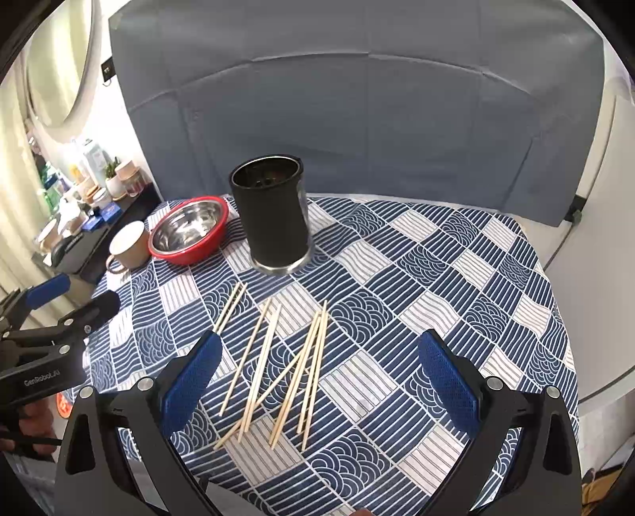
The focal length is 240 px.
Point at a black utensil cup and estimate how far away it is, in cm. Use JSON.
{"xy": [268, 189], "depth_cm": 29.2}
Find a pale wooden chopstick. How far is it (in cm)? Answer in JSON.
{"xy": [268, 303], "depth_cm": 36.3}
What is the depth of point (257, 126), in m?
0.429
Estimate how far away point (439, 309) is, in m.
0.331
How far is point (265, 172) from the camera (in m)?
0.367
